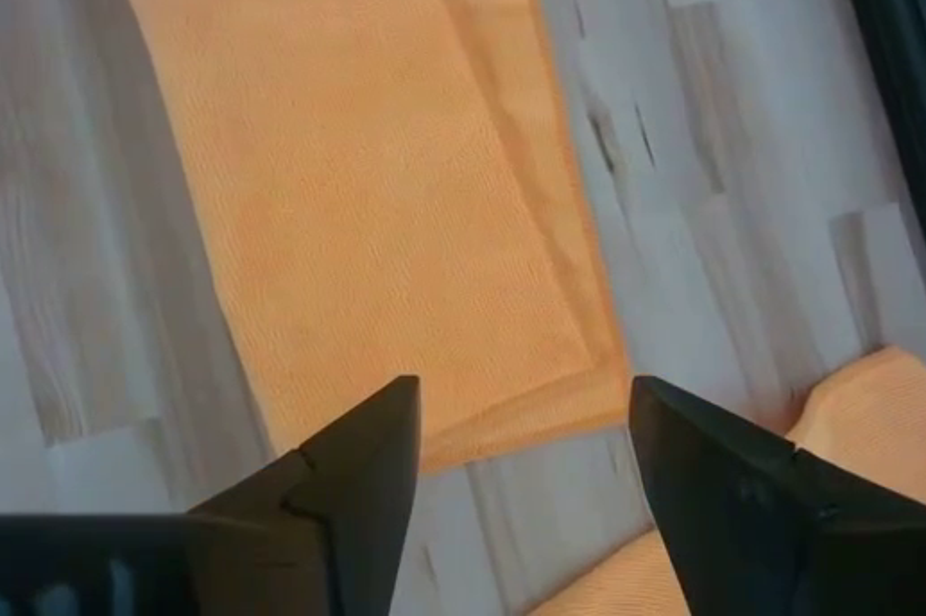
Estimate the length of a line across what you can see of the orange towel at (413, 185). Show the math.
True span ≈ 15.9 cm
Edges: (204, 240), (567, 145)
Apparent span = sqrt((567 - 204)^2 + (240 - 145)^2) = 375 px
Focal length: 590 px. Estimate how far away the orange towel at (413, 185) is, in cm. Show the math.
Depth = focal length * true span / apparent span = 590 * 15.9 / 375 = 25.0 cm
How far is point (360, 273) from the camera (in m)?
0.245
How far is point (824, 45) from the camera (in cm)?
28.3
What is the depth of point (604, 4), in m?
0.270
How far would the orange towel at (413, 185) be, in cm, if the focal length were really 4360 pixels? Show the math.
Depth = focal length * true span / apparent span = 4360 * 15.9 / 375 = 184.9 cm
